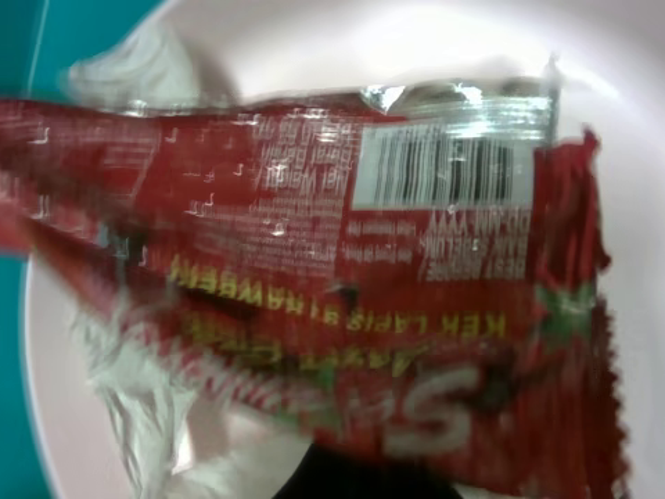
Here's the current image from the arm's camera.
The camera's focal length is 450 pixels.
how far away is the surface at <132, 395> from the surface at <293, 146>
A: 7.8 cm
B: 3.8 cm
C: 16.0 cm
D: 1.8 cm
A
Check whether the distance from the camera to the surface at <500, 430> is below 7 cm.
A: No
B: Yes
A
Can you tell me whether the surface at <132, 395> or the surface at <531, 269> is closer to the camera?
A: the surface at <132, 395>
B: the surface at <531, 269>
B
